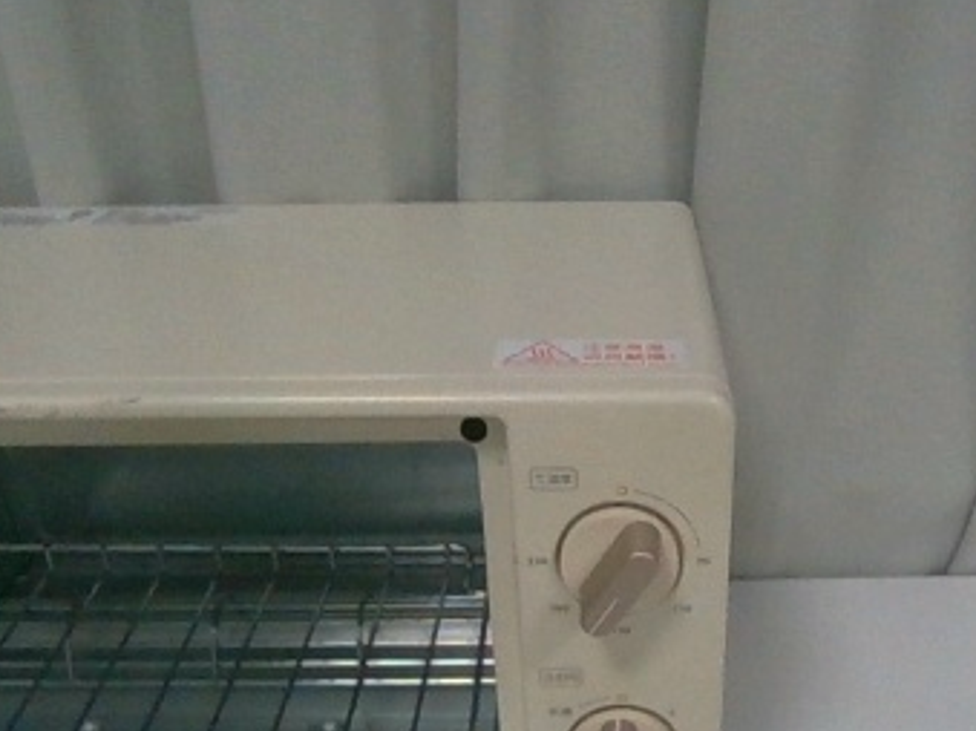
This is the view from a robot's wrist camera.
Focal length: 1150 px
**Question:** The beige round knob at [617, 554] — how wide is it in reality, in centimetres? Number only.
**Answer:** 3.5

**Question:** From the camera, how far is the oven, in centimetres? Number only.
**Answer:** 52.5

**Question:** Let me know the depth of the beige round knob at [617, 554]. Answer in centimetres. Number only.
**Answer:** 32.7

